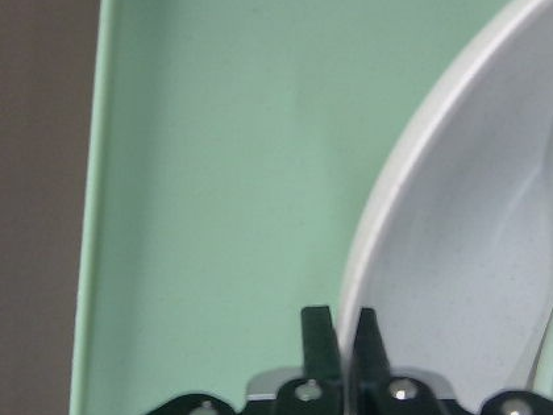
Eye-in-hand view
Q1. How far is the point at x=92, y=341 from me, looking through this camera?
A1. Approximately 21.3 cm.

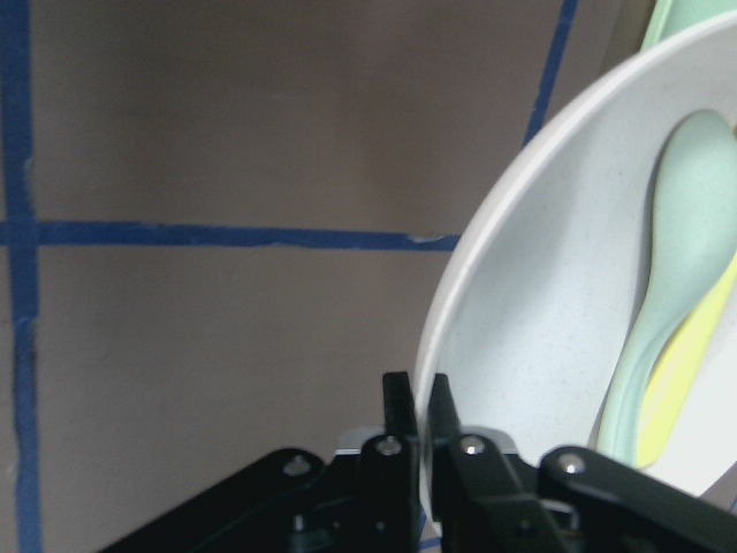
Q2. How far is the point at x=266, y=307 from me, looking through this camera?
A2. Approximately 26.8 cm.

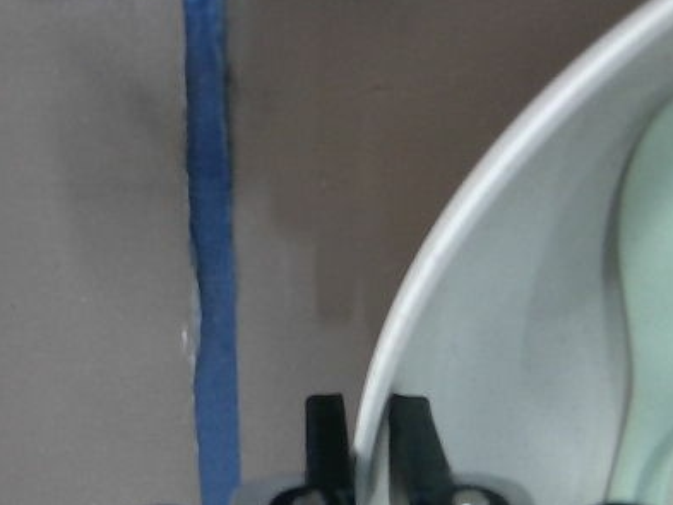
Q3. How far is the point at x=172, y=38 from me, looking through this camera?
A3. Approximately 14.0 cm.

